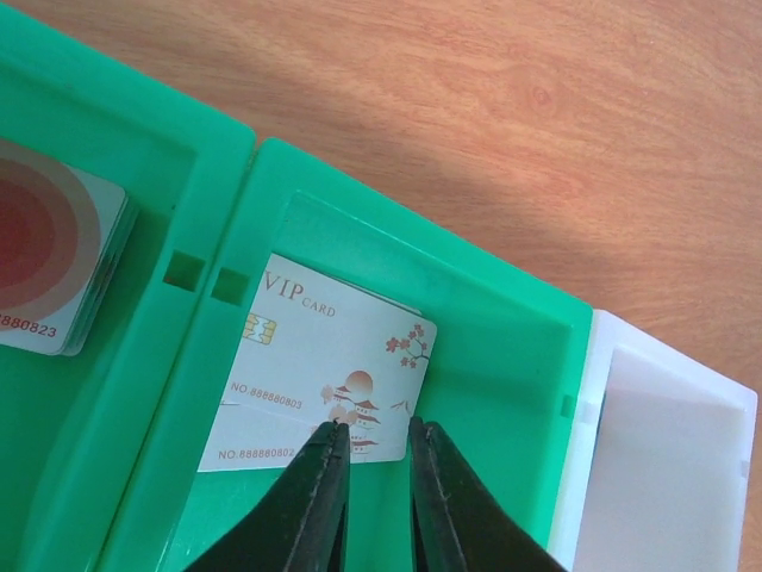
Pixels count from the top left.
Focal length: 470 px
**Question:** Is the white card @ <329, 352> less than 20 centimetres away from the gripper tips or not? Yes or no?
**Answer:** yes

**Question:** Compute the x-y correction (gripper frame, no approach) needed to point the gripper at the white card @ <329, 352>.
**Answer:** left 2.0 centimetres / down 3.0 centimetres

